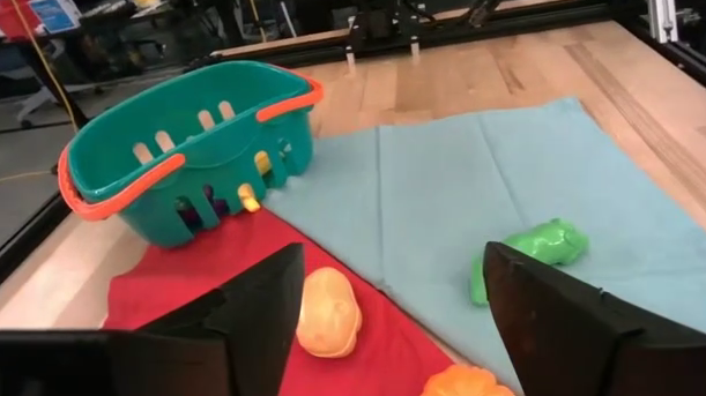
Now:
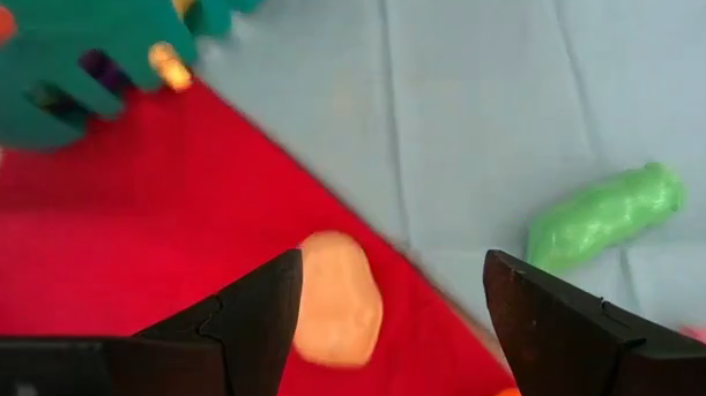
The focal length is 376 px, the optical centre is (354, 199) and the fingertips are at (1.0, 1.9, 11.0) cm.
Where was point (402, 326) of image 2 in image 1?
[379, 336]
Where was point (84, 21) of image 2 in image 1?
[212, 166]
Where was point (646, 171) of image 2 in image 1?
[550, 223]
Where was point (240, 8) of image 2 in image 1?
[294, 174]
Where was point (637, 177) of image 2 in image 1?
[543, 226]
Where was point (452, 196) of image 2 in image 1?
[417, 254]
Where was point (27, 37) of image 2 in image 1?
[185, 170]
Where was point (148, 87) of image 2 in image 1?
[235, 209]
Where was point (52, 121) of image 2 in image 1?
[180, 223]
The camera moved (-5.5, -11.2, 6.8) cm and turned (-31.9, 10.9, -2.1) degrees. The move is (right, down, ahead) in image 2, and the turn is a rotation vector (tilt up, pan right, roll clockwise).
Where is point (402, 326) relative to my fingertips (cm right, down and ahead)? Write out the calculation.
In image 1: (379, 336)
Lens distortion: small
Corrected for the turn = (379, 336) rotated by (31.9, -10.9, 2.1) degrees = (305, 119)
Disparity in y = 119 - 326 = -207 px
Pixels from centre = 119 - 199 = -80 px
Depth = (focal length · move down - pixels from centre · move ahead) / disparity = (376 · (-11.2) - (-80) · 6.8) / (-207) = (-4211.2 - (-544)) / (-207) = -3667.2 / (-207) = 17.7 cm
Right of the camera = (x - centre x) · depth / focal length = (402 - 354) · 17.7 / 376 = 2.3 cm
Down from the camera = (y - centre y) · depth / focal length = (326 - 199) · 17.7 / 376 = 6.0 cm
Offset = (right, down, depth) - fingertips = (2.3, 6.0, 17.7) - (1.0, 1.9, 11.0) = (1.3, 4.1, 6.7) cm
Between the fingers? no
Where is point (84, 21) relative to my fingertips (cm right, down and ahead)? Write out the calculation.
In image 1: (212, 166)
Lens distortion: small
Corrected for the turn = (212, 166) rotated by (31.9, -10.9, 2.1) degrees = (74, -115)
Disparity in y = -115 - 21 = -136 px
Pixels from centre = -115 - 199 = -314 px
Depth = (focal length · move down - pixels from centre · move ahead) / disparity = (376 · (-11.2) - (-314) · 6.8) / (-136) = (-4211.2 - (-2135.2)) / (-136) = -2076 / (-136) = 15.3 cm
Right of the camera ≈ -11.2 cm
Down from the camera ≈ -7.3 cm
Offset = (right, down, depth) - fingertips = (-11.2, -7.3, 15.3) - (1.0, 1.9, 11.0) = (-12.2, -9.2, 4.3) cm
Between the fingers? no
